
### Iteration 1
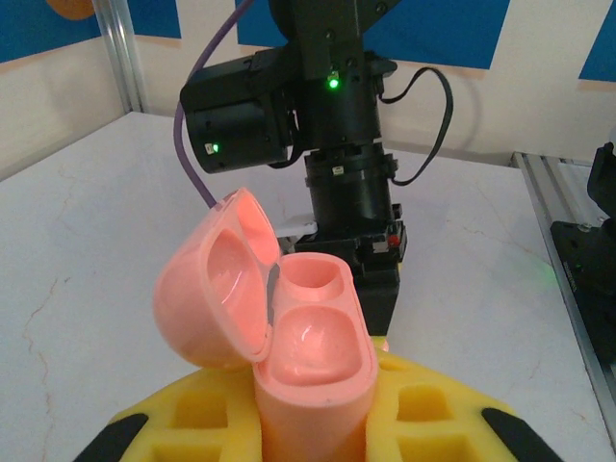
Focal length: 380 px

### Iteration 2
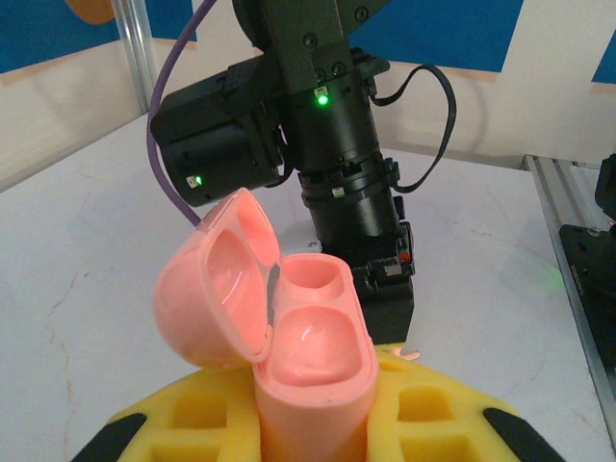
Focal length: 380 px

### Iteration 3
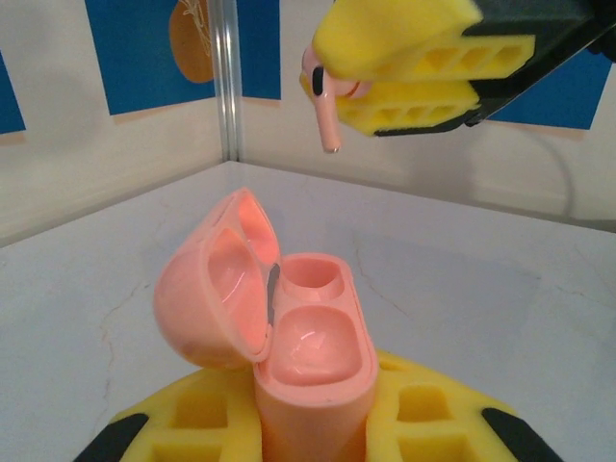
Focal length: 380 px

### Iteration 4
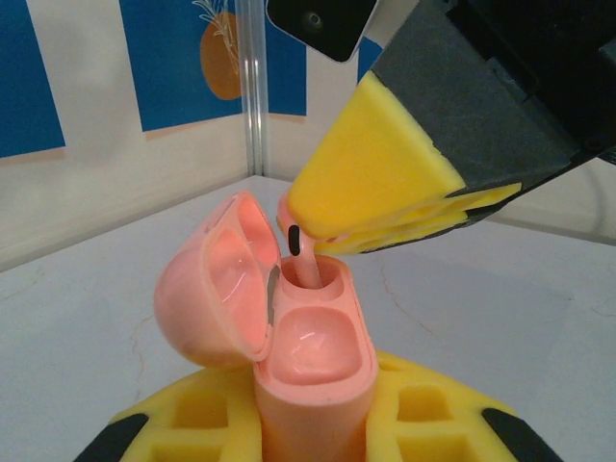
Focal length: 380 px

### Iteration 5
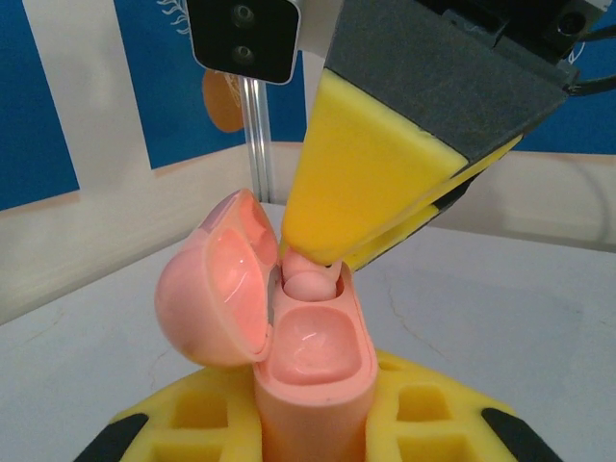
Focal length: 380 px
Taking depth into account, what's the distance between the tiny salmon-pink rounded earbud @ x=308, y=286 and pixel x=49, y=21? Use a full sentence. Between the tiny salmon-pink rounded earbud @ x=308, y=286 and pixel x=49, y=21, the distance is 23.9 in.
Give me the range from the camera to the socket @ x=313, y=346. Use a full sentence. The socket @ x=313, y=346 sits 2.8 in from the camera.
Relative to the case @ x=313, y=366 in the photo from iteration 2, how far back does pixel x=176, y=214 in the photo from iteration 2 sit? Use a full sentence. The depth of pixel x=176, y=214 in the photo from iteration 2 minus the depth of the case @ x=313, y=366 in the photo from iteration 2 comes out to 16.3 in.
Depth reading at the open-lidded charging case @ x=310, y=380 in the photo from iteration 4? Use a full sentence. The open-lidded charging case @ x=310, y=380 in the photo from iteration 4 is at a depth of 2.5 in.
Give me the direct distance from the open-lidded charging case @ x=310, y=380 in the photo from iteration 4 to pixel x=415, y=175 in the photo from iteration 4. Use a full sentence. The actual distance between the open-lidded charging case @ x=310, y=380 in the photo from iteration 4 and pixel x=415, y=175 in the photo from iteration 4 is close to 1.9 in.
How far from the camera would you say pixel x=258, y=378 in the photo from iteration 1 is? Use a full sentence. Looking through the camera, pixel x=258, y=378 in the photo from iteration 1 is about 2.4 in away.
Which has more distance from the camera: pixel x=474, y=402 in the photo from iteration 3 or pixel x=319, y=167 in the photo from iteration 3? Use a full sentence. Comparing pixel x=319, y=167 in the photo from iteration 3 with pixel x=474, y=402 in the photo from iteration 3, the object at greater depth is pixel x=319, y=167 in the photo from iteration 3.
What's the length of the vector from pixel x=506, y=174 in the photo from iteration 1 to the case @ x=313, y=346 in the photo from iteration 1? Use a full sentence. In the real scene, pixel x=506, y=174 in the photo from iteration 1 and the case @ x=313, y=346 in the photo from iteration 1 are separated by 23.3 in, point to point.
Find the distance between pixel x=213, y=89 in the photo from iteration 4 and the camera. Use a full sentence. Along the camera's viewing axis, pixel x=213, y=89 in the photo from iteration 4 is 28.8 in out.
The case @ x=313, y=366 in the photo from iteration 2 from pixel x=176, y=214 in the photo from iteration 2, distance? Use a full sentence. The estimated distance from pixel x=176, y=214 in the photo from iteration 2 to the case @ x=313, y=366 in the photo from iteration 2 is 17.7 in.
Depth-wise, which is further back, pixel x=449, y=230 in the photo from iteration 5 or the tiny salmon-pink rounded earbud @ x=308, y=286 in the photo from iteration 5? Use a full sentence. Between the tiny salmon-pink rounded earbud @ x=308, y=286 in the photo from iteration 5 and pixel x=449, y=230 in the photo from iteration 5, the one that lies farther from the camera is pixel x=449, y=230 in the photo from iteration 5.
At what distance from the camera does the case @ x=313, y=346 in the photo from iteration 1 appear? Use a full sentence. Relative to the camera, the case @ x=313, y=346 in the photo from iteration 1 sits at a depth of 2.8 in.
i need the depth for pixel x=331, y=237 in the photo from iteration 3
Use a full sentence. Pixel x=331, y=237 in the photo from iteration 3 is at a depth of 19.9 in.
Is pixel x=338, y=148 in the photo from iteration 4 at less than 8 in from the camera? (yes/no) Yes.
